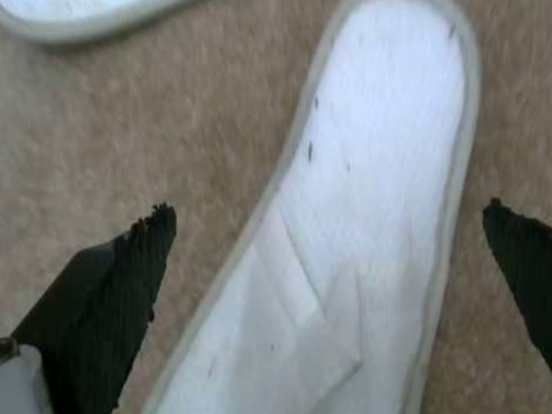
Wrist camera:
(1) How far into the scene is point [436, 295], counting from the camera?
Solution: 16.7cm
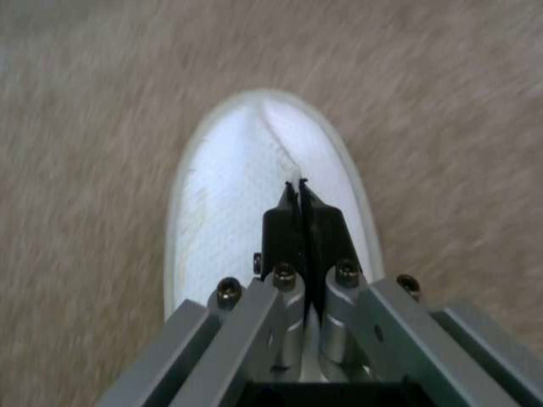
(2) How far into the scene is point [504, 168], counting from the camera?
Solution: 14.8cm
